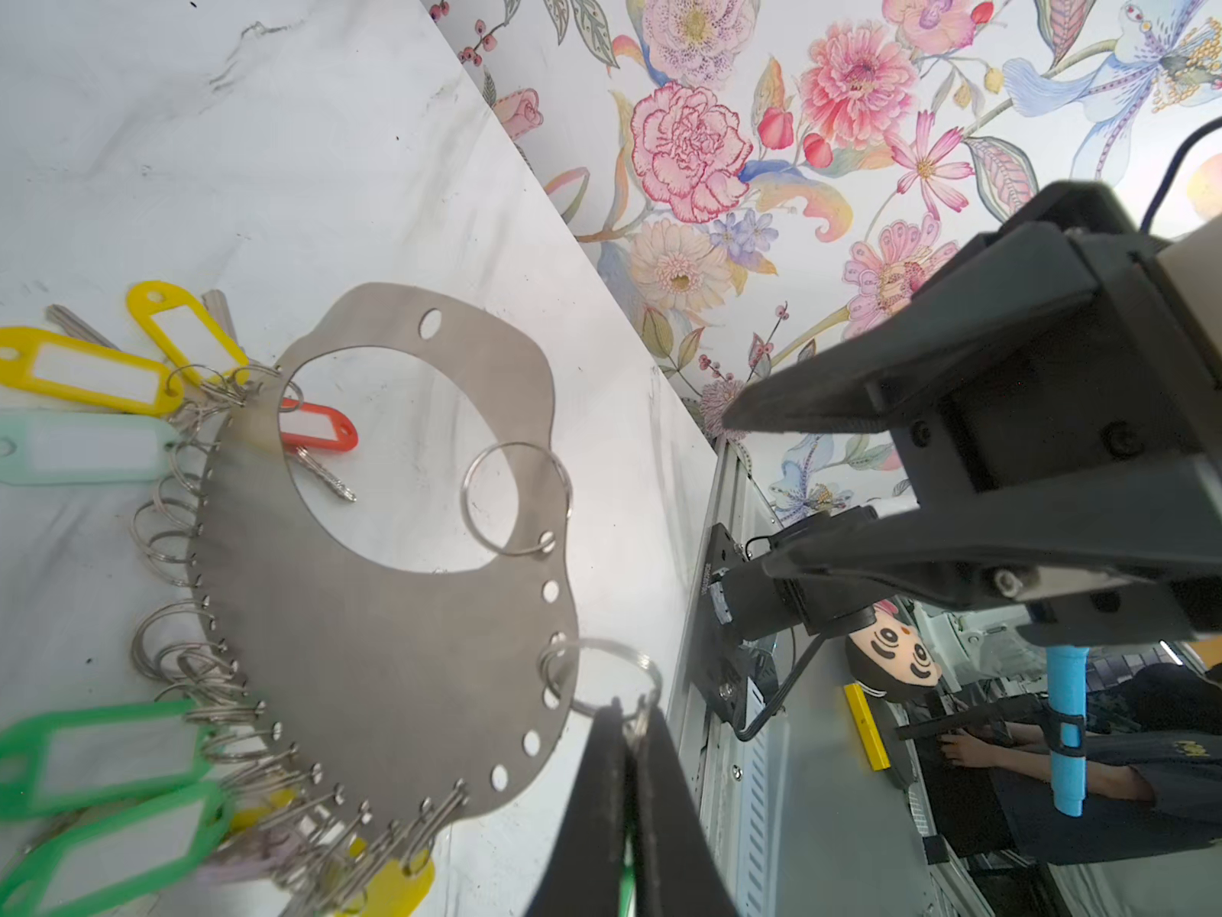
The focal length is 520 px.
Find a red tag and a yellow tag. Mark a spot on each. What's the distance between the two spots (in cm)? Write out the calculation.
Red tag: pixel (318, 428), depth ~ 23.5 cm
Yellow tag: pixel (38, 361), depth ~ 16.6 cm
Offset in the image plane ~ 5.3 cm
Depth offset = 23.5 - 16.6 = 6.9 cm
Straight-line distance = sqrt(offset in the image plane**2 + depth offset**2) = sqrt(5.3**2 + 6.9**2) = 8.7 cm
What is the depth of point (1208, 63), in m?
0.492
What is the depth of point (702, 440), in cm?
65.8
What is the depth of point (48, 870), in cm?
12.2
